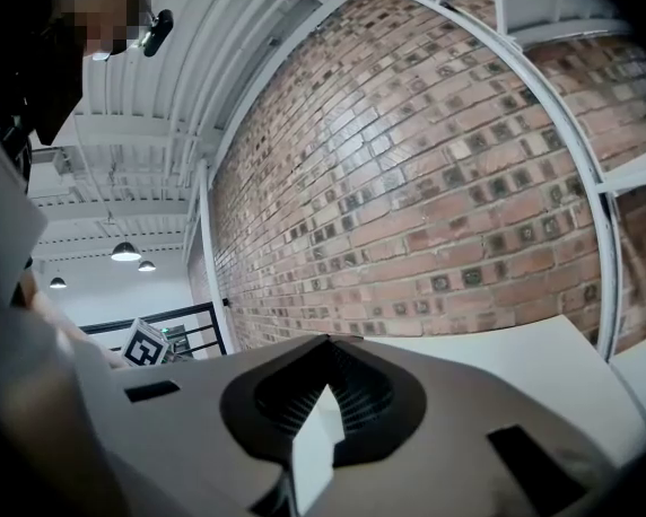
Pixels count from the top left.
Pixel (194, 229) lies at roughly 3.000 metres from the camera.
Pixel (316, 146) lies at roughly 0.616 metres from the camera.
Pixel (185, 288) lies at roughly 3.858 metres from the camera.
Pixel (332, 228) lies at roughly 0.610 metres from the camera.
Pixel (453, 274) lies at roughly 0.362 metres from the camera.
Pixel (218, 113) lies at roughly 1.385 metres from the camera.
